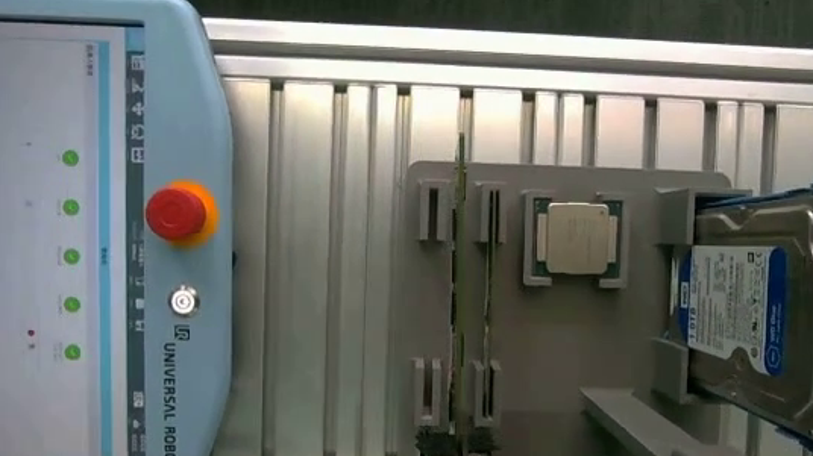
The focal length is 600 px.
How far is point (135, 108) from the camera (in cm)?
33.5
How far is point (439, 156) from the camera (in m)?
0.38
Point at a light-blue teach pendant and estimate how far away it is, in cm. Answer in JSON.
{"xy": [82, 244], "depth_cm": 34.0}
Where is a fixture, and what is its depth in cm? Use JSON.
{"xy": [554, 362], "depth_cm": 37.9}
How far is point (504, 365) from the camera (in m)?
0.38
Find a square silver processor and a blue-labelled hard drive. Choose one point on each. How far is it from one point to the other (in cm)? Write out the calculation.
Square silver processor: at (580, 238), depth ≈ 36.3 cm
Blue-labelled hard drive: at (753, 327), depth ≈ 28.5 cm
Difference in the image plane ≈ 7.9 cm
Depth difference = 36.3 − 28.5 = 7.8 cm
Total distance = √(difference in the image plane² + depth difference²) = √(7.9² + 7.8²) = 11.1 cm
